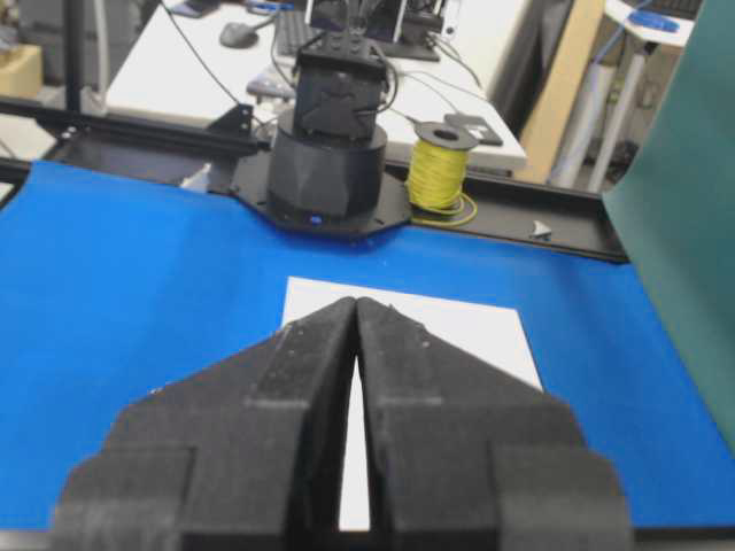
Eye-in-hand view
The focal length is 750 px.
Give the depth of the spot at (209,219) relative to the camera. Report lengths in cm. 77.8 cm.
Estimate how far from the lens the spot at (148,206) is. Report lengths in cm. 78.2 cm.
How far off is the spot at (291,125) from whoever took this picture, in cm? 79.2 cm.
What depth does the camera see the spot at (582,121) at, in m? 2.999 m.
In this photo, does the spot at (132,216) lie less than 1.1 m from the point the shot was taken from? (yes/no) Yes.
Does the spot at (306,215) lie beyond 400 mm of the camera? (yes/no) Yes.
